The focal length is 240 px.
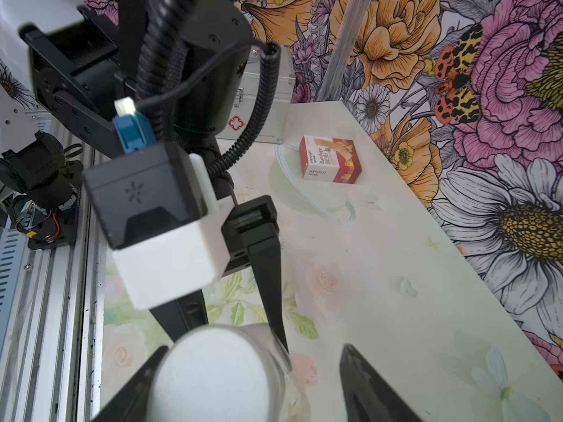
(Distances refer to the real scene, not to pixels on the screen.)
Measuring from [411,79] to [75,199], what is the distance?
0.777m

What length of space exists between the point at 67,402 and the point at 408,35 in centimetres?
89.4

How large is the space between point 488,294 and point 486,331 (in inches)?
3.12

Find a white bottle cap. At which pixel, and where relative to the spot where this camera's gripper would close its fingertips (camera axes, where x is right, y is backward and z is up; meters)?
[213, 376], offset (-0.011, 0.025, 0.008)

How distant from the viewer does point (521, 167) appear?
45.5 centimetres

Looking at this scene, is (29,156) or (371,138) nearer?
(29,156)

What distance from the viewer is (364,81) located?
2.406ft

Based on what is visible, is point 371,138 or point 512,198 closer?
point 512,198

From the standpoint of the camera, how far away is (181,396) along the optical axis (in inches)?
2.56

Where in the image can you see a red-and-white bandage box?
[329, 158]

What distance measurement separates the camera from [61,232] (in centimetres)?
37.8

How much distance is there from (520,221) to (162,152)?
604 millimetres

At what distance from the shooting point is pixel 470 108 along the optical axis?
0.507 m

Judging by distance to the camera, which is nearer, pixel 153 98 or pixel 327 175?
pixel 153 98

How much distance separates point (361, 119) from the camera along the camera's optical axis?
2.521 ft

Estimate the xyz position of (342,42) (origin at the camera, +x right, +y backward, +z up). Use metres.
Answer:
(0.174, -0.742, 0.464)

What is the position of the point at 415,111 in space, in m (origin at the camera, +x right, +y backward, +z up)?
(0.312, -0.608, 0.219)

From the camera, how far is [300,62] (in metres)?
0.752

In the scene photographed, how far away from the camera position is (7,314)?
0.306 meters
